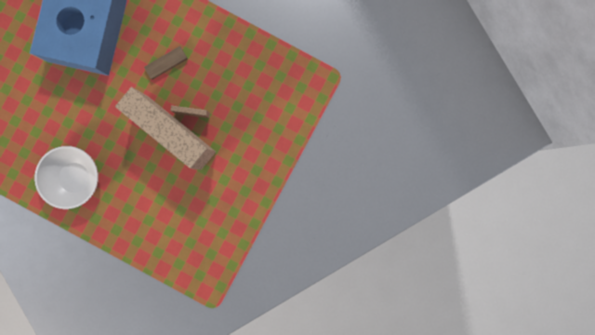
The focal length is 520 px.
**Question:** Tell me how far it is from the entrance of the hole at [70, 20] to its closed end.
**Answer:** 0.026 meters

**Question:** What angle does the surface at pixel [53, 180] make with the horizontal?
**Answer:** 37 degrees

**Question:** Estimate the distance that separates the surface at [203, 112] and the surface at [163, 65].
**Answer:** 0.099 meters

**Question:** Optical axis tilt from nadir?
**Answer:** 2 degrees

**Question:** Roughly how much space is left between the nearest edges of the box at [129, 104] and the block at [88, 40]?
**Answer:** 0.066 meters

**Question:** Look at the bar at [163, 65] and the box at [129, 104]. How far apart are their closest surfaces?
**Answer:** 0.026 meters

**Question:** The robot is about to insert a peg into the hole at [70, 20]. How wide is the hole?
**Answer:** 0.040 meters

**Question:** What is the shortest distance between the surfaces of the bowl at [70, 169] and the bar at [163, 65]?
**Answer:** 0.144 meters

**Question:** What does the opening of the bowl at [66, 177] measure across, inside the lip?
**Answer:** 0.086 meters

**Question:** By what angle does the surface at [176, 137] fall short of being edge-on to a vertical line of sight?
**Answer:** 90 degrees

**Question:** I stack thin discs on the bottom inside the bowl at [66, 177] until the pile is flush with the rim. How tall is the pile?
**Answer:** 0.026 meters

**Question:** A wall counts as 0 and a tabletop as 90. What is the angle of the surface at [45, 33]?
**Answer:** 90 degrees

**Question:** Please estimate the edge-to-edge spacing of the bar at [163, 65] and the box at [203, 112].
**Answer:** 0.056 meters

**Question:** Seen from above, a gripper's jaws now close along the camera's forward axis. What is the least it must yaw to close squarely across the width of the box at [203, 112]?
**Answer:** 8 degrees

